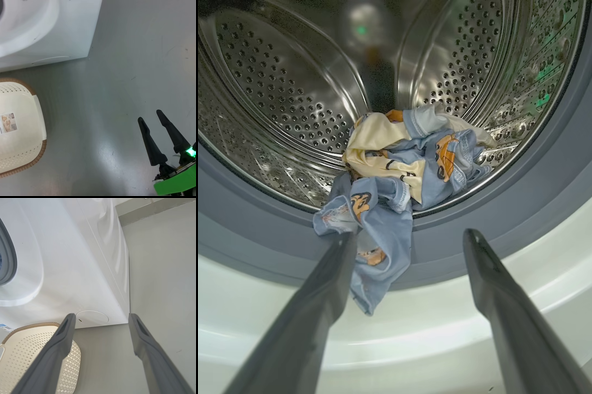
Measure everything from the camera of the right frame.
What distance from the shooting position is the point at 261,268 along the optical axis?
0.18 meters

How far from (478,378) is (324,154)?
45.2 centimetres

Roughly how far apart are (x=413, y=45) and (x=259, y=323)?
427 mm

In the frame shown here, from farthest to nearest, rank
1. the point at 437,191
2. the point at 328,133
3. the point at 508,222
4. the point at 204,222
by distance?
the point at 328,133 → the point at 437,191 → the point at 508,222 → the point at 204,222

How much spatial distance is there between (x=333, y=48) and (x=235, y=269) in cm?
37.5

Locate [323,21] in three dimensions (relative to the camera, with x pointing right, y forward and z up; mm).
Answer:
(-106, 394, 259)

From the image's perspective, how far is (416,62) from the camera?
44.9cm

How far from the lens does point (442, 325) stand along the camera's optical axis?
25.0cm

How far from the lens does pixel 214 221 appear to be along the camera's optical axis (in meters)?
0.17

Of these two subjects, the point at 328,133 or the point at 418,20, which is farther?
the point at 328,133

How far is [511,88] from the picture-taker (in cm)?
44.9

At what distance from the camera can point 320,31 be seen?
405 mm

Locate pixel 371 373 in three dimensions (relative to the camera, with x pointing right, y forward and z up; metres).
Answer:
(-0.021, 0.249, -0.161)

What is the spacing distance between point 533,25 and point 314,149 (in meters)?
0.44

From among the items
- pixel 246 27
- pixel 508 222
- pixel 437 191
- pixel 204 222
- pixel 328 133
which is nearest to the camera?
pixel 204 222

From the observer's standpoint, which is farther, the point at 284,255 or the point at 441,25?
the point at 441,25

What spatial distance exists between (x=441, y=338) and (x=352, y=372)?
0.08m

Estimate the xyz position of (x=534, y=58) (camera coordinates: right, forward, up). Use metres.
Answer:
(0.218, 0.398, 0.219)

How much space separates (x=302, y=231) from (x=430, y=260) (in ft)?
0.34

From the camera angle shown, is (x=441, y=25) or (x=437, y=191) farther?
(x=441, y=25)

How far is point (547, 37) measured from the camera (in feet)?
1.20

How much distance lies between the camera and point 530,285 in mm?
238

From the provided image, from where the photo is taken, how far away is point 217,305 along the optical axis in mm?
190
